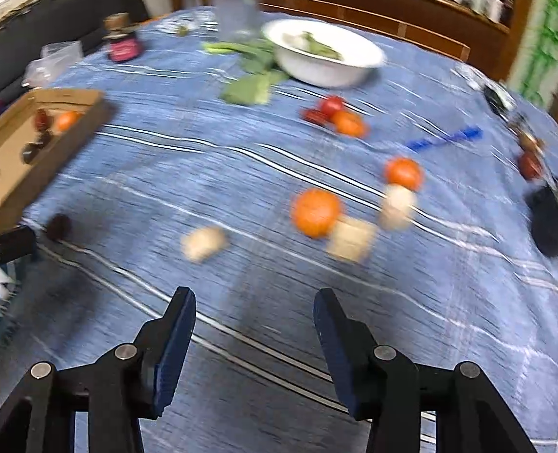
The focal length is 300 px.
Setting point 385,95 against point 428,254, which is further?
point 385,95

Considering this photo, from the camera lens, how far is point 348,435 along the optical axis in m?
0.143

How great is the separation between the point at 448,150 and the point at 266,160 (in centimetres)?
20.5

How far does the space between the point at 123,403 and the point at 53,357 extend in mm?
169

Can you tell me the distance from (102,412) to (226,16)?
1.591ft

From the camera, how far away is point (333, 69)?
299 mm

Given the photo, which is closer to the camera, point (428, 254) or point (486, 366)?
point (486, 366)

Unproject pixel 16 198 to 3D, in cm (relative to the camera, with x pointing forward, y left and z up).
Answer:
(20.6, 25.5, 2.6)

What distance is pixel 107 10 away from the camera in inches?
34.91

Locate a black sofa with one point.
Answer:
(15,42)

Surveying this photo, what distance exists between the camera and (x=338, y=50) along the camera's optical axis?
35.5 centimetres

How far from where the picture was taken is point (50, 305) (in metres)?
0.176

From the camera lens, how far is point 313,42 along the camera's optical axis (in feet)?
1.148

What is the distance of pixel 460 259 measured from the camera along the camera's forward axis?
0.694ft

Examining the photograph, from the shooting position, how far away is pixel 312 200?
0.685 feet

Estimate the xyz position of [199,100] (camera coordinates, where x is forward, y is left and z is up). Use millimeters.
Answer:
(316, 91, 146)

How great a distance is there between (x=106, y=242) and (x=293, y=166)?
0.171 m

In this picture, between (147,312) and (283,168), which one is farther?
(283,168)

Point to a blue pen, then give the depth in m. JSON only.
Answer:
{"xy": [445, 138], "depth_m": 0.295}
